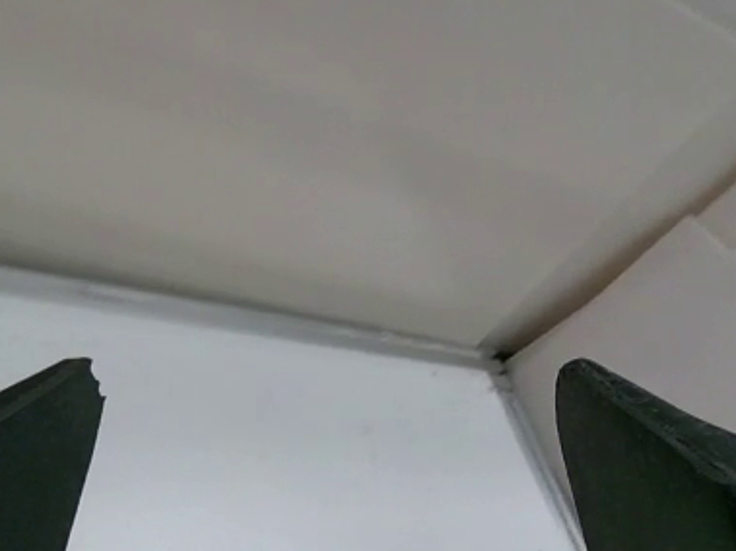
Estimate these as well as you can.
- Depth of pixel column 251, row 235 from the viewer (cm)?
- Around 82.7 cm
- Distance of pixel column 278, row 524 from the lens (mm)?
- Around 715 mm
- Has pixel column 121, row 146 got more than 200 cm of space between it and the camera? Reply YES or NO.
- NO
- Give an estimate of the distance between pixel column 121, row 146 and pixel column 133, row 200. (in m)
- Around 0.067 m
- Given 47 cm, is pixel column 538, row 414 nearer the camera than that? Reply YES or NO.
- NO
